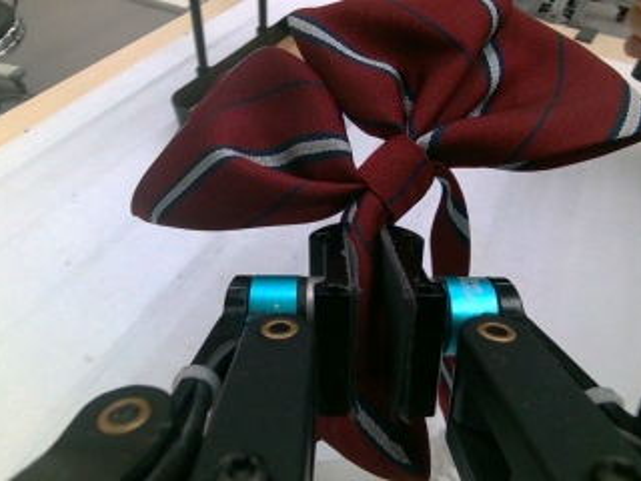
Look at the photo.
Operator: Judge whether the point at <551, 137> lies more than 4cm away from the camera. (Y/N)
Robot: Y
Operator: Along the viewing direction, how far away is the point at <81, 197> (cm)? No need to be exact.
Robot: 30
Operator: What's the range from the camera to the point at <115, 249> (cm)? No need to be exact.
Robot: 27
